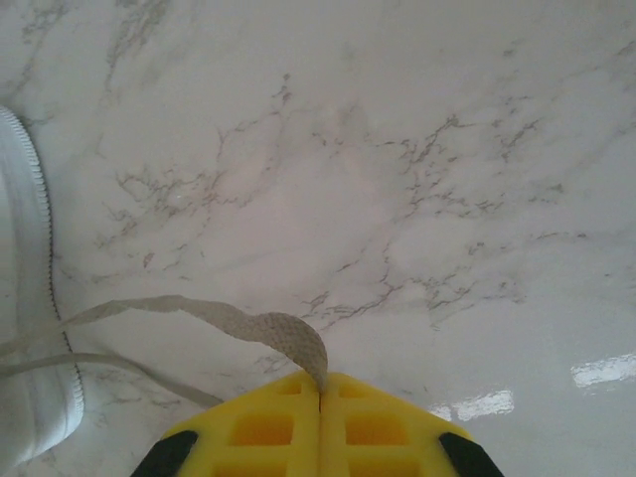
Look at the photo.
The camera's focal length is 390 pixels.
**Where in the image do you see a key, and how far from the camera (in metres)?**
This image doesn't seem to have a key in it.

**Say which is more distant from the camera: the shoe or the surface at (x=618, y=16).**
the shoe

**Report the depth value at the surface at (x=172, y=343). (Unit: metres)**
0.278m

